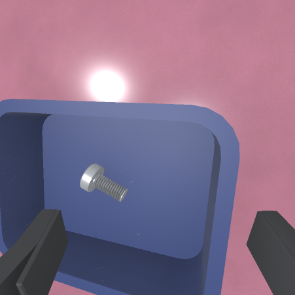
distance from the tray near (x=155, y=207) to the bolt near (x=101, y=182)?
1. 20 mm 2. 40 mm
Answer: 2.
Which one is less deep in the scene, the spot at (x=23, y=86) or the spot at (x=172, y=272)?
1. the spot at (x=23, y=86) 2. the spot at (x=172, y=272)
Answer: 2.
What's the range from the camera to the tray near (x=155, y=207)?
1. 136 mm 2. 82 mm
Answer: 1.
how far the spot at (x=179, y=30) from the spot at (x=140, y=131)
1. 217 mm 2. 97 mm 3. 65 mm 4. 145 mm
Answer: 3.
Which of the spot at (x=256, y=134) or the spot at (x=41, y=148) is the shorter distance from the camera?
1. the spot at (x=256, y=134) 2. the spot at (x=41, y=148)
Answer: 1.
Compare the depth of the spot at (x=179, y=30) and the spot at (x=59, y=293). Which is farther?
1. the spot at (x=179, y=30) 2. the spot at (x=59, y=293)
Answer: 2.
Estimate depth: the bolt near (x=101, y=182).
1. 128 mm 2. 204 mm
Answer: 1.
